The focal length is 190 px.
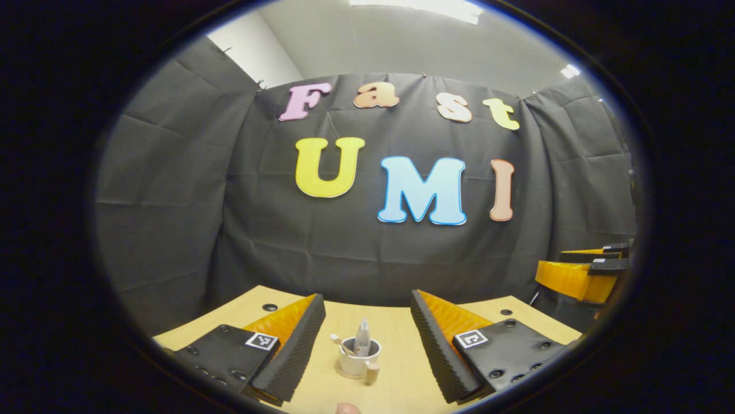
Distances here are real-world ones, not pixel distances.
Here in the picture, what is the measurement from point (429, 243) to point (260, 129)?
1216mm

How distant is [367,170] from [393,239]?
37.8cm

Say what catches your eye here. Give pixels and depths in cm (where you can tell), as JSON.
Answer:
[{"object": "wooden desktop", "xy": [402, 334], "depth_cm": 47.2}, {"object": "toothpaste tube", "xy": [362, 341]}, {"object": "toothbrush", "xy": [337, 341]}]

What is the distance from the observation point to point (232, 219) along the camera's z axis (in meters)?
0.862

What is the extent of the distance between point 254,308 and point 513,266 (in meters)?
1.264

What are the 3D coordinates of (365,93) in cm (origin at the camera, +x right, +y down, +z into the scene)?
(-1.6, -80.4, 88.6)

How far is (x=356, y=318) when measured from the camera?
0.586m

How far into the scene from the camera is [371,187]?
2.725 ft

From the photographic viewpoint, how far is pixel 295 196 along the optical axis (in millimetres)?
848

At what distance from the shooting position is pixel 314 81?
0.911 m

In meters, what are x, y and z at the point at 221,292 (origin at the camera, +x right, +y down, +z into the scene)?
(-0.991, 0.616, 0.832)

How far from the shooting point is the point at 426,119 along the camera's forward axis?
2.751 feet

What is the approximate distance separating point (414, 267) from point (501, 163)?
775mm

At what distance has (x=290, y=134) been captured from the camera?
2.882 feet

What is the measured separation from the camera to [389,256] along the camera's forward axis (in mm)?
805
